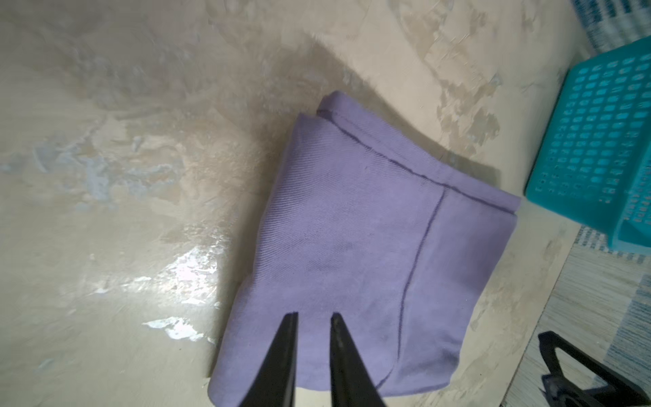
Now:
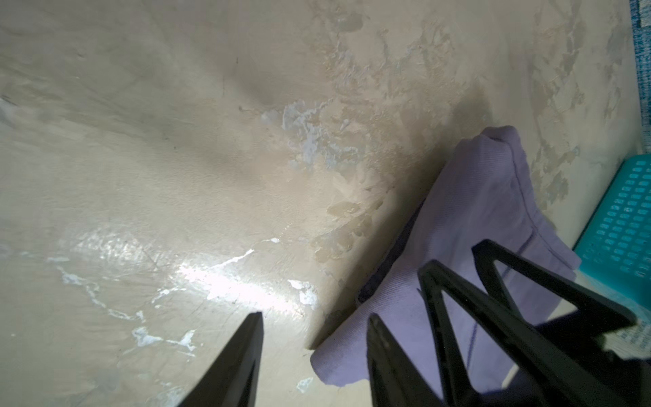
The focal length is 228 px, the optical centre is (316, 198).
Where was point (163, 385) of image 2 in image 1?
out of view
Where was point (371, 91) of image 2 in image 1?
[158, 94]
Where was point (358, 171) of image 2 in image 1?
[184, 187]
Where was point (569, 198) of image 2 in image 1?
[503, 135]
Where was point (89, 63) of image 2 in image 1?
out of view
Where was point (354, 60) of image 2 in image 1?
[113, 64]
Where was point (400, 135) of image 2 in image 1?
[227, 133]
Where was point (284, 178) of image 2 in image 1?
[78, 225]
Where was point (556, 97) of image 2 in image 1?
[445, 26]
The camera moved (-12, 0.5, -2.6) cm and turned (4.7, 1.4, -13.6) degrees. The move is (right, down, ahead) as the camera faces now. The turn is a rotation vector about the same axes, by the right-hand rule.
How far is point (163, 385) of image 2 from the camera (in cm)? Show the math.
Match in image 1: out of view, so can't triangulate
Estimated depth ~ 15.8 cm
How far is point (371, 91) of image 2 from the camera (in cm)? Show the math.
Match in image 1: (158, 94)
Lens distortion: small, but non-square pixels can throw off triangulation
Estimated depth ~ 16.2 cm
